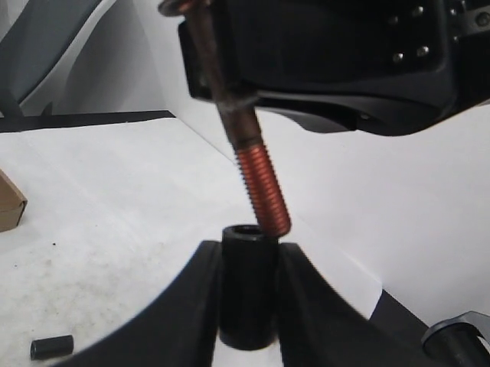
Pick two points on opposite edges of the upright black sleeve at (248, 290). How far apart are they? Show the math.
True size ≈ 3.5 cm
Endpoints: (247, 350), (250, 225)
Apparent size = √((250 - 247)² + (350 - 225)²) = 125 px
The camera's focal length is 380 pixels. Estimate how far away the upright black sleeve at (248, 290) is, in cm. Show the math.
Distance from the camera = focal length × true size / apparent size = 380 × 3.5 / 125 = 10.6 cm
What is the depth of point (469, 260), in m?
0.65
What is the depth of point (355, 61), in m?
0.10
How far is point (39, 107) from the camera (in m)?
0.81
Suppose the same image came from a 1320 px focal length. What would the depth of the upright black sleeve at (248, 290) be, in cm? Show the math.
Distance from the camera = focal length × true size / apparent size = 1320 × 3.5 / 125 = 37.0 cm
